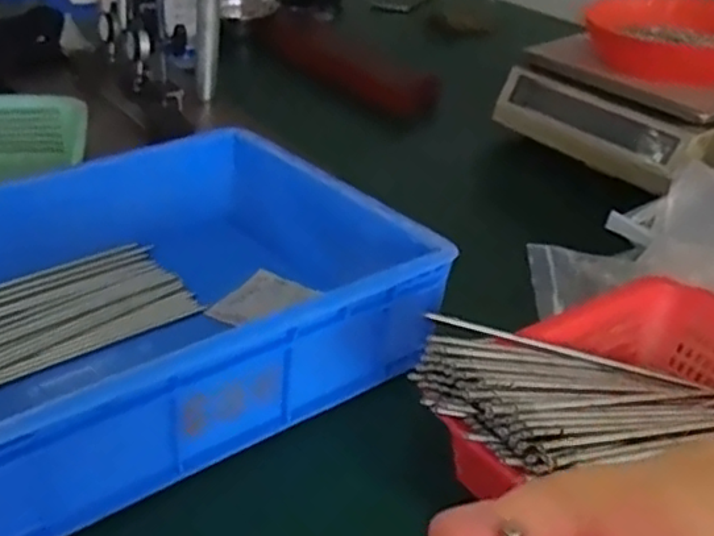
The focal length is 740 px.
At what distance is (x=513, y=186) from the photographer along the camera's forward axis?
113.7 centimetres

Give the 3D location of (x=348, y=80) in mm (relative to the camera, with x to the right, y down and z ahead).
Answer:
(-33, -359, 1508)

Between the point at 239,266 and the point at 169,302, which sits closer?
the point at 169,302

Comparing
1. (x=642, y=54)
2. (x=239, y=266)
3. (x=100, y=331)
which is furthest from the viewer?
(x=642, y=54)

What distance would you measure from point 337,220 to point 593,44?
39.4 centimetres

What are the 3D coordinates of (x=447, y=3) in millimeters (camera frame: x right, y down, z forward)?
(150, -491, 1503)

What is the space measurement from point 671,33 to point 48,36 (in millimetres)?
858

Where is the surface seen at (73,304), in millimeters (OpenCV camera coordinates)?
(-251, 32, 615)

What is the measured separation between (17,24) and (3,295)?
687mm

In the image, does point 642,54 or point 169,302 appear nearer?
point 169,302

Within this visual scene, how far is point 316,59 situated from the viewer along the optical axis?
1472 millimetres

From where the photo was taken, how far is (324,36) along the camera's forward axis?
1447 millimetres

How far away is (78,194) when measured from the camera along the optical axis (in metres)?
0.646

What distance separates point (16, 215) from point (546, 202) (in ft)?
2.475

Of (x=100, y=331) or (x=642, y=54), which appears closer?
(x=100, y=331)

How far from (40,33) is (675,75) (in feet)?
2.892

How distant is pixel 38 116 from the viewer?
860mm

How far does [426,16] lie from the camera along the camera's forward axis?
1475 mm

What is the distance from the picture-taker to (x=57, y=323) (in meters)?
0.594

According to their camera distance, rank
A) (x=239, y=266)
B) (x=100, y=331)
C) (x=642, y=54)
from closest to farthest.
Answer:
(x=100, y=331) → (x=239, y=266) → (x=642, y=54)

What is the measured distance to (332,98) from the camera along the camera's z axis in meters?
1.525

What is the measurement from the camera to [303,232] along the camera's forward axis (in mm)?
781

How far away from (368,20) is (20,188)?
39.61 inches
